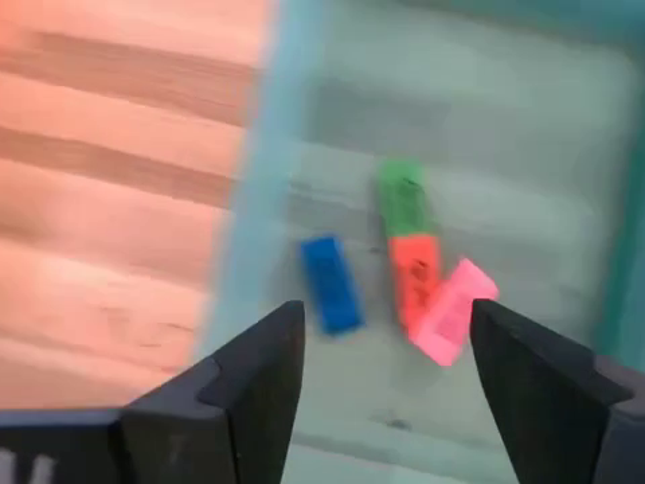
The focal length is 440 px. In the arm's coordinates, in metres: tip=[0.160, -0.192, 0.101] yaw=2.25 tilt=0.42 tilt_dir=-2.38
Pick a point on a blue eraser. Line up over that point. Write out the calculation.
Blue eraser: pixel (327, 270)
Spot straight below the gripper: (382, 292)
Offset right in the image ≈ -0.028 m
Offset up in the image ≈ 0.012 m
Image right, in the arm's axes = (cos(yaw), sin(yaw)) = (cos(2.25), sin(2.25)) = (-0.628, 0.778)
Image up, in the arm's axes = (-sin(yaw), cos(yaw)) = (-0.778, -0.628)
Move = offset right · image right + offset up · image up = -0.028 · (-0.628, 0.778) + 0.012 · (-0.778, -0.628) = (0.008, -0.029) m
Goal = tip + move = (0.160, -0.192) + (0.008, -0.029) = (0.168, -0.221) m
Length of the move = √(0.008² + (-0.029)²) = 0.030 m
Lined up before moving (within 0.02 m)? 0.030 ≥ 0.02, so no
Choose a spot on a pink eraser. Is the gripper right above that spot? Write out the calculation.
Pink eraser: pixel (444, 324)
Spot straight below the gripper: (382, 292)
Offset right in the image ≈ 0.029 m
Offset up in the image ≈ -0.015 m
Image right, in the arm's axes = (cos(yaw), sin(yaw)) = (cos(2.25), sin(2.25)) = (-0.628, 0.778)
Image up, in the arm's axes = (-sin(yaw), cos(yaw)) = (-0.778, -0.628)
Move = offset right · image right + offset up · image up = 0.029 · (-0.628, 0.778) + (-0.015) · (-0.778, -0.628) = (-0.007, 0.032) m
Goal = tip + move = (0.160, -0.192) + (-0.007, 0.032) = (0.153, -0.160) m
Length of the move = √((-0.007)² + 0.032²) = 0.033 m
Lined up (within 0.02 m)? 0.033 ≥ 0.02, so no
